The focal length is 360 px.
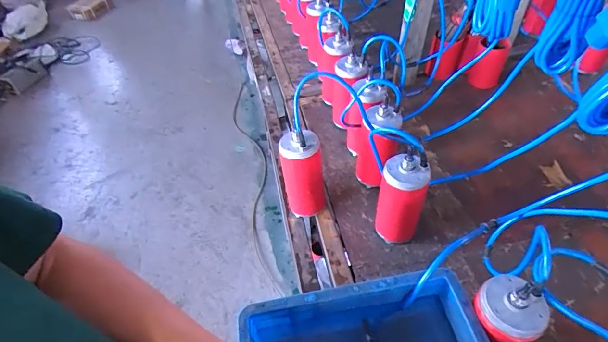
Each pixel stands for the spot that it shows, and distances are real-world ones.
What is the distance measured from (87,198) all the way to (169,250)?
597mm

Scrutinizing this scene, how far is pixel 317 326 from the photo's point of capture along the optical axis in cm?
51.8

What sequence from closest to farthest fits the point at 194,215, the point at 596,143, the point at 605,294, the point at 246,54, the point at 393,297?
the point at 393,297 < the point at 605,294 < the point at 596,143 < the point at 194,215 < the point at 246,54

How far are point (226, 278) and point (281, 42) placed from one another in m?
0.982

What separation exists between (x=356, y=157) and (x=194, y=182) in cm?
122.2

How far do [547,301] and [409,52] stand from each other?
0.661 meters

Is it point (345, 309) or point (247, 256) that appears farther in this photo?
point (247, 256)

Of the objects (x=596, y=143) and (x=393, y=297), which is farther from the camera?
(x=596, y=143)

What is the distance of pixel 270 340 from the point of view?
0.526 meters

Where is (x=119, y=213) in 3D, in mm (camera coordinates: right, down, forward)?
(-921, 212, 1789)

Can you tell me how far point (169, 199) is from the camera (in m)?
1.789

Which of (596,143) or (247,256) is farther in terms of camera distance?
(247,256)

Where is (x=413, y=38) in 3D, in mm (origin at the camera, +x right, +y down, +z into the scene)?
(267, -323, 872)

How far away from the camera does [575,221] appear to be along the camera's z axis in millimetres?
670

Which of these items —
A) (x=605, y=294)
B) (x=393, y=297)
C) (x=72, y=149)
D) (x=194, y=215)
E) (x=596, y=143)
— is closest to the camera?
(x=393, y=297)

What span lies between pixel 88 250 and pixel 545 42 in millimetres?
603

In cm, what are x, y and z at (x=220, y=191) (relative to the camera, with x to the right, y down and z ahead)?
(-41.0, 10.0, 176.4)

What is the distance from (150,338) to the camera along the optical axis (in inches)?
13.32

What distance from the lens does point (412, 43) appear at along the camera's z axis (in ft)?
2.908

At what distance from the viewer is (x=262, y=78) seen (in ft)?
3.517

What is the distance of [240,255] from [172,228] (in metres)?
0.384

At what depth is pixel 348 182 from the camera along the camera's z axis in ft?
2.629

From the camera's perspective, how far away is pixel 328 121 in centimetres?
94.3
